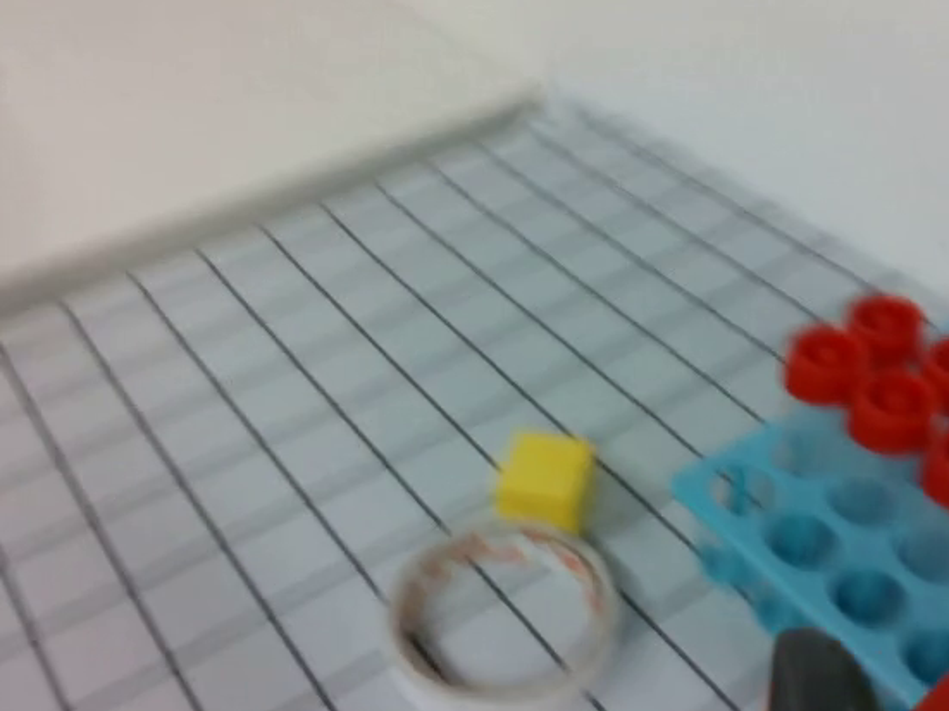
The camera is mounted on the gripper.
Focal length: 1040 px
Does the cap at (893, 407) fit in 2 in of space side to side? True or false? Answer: True
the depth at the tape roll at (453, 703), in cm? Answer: Roughly 36.9 cm
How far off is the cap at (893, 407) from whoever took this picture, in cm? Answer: Roughly 35.5 cm
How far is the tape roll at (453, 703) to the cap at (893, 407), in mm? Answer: Roughly 184 mm
